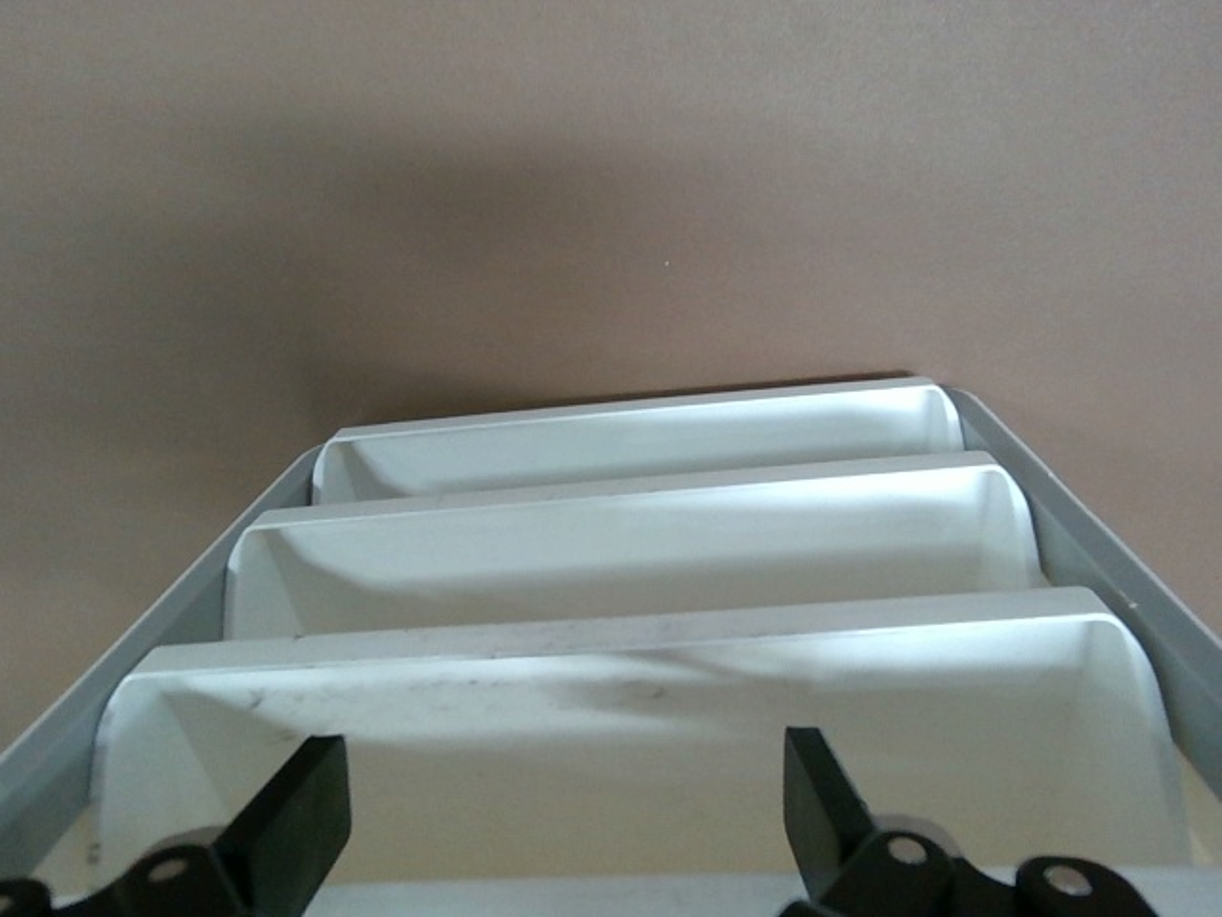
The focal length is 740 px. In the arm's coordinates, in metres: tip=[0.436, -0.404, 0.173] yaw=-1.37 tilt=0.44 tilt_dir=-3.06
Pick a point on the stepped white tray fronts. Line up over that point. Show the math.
Stepped white tray fronts: pixel (631, 526)
Spot straight below the gripper: (580, 665)
Error right in the image: about 0.011 m
Error up in the image: about -0.003 m
Image right, in the arm's axes = (cos(yaw), sin(yaw)) = (cos(-1.37), sin(-1.37)) = (0.199, -0.980)
Image up, in the arm's axes = (-sin(yaw), cos(yaw)) = (0.980, 0.199)
Move = error right * image right + error up * image up = 0.011 * (0.199, -0.980) + (-0.003) * (0.980, 0.199) = (-0.001, -0.011) m
New position = tip + move = (0.436, -0.404) + (-0.001, -0.011) = (0.435, -0.415) m
Length of the move = sqrt((-0.001)^2 + (-0.011)^2) = 0.011 m
Lined up before the move (within 0.02 m)? 0.011 < 0.02, so yes
